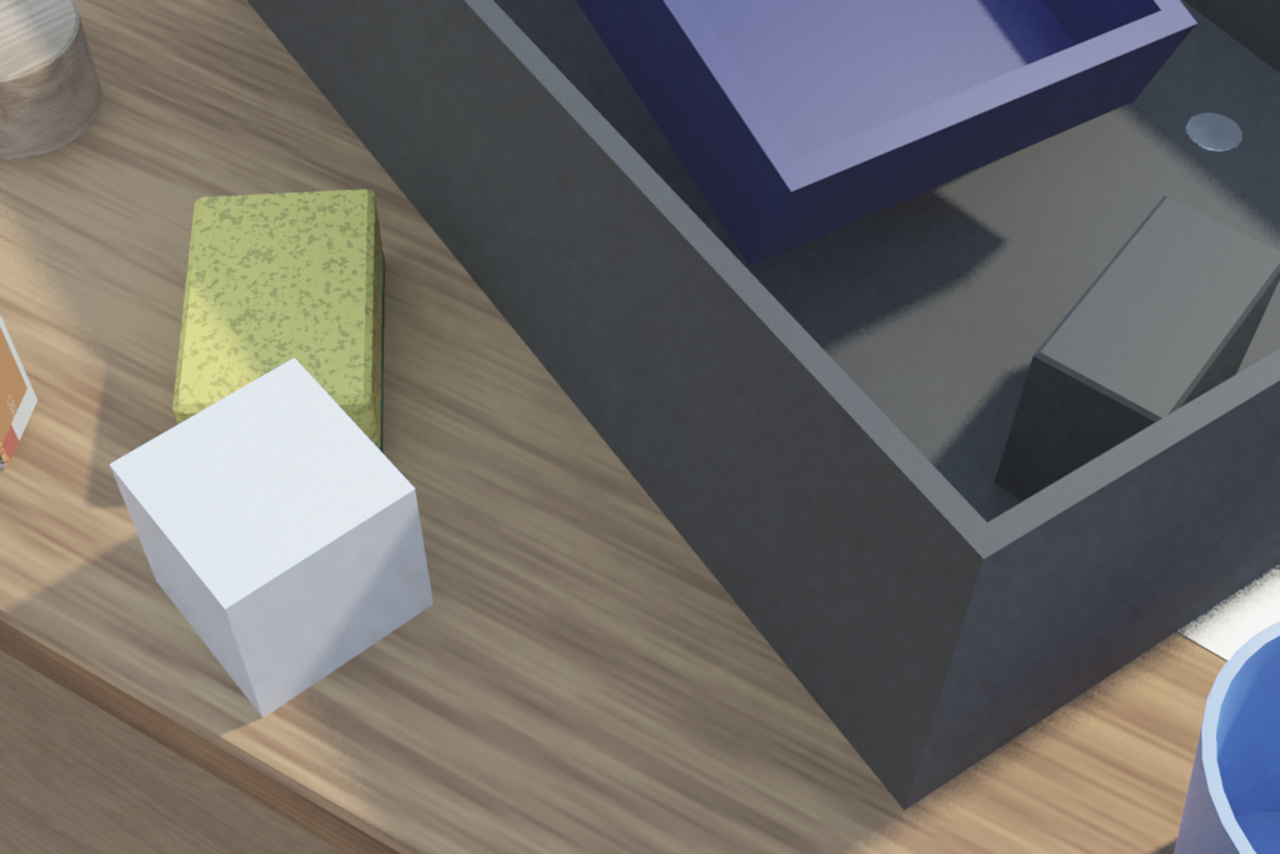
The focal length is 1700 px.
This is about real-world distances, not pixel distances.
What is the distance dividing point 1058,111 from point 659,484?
0.524 ft

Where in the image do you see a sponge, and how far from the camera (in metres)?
[285,299], 0.504 metres

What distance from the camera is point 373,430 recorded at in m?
0.495

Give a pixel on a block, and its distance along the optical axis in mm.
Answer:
(1139,343), 456 mm

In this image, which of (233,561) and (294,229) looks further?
(294,229)

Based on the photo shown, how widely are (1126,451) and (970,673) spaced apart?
6.6 centimetres

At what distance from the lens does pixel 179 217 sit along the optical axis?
22.45 inches

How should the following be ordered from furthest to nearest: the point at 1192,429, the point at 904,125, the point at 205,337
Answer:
the point at 205,337 > the point at 904,125 > the point at 1192,429

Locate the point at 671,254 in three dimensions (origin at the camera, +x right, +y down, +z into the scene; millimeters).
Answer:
(8, -42, 412)

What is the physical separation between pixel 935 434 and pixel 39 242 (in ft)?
0.979

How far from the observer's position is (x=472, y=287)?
1.814ft

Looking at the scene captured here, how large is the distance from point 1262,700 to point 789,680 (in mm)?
124

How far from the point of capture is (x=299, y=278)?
50.9 centimetres

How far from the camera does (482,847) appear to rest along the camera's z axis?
43.6cm

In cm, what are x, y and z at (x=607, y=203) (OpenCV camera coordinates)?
(-0.8, -5.7, 43.2)

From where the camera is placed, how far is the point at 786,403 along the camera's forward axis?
0.395 meters

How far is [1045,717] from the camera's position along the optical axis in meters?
0.460

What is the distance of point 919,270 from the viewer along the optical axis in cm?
55.5
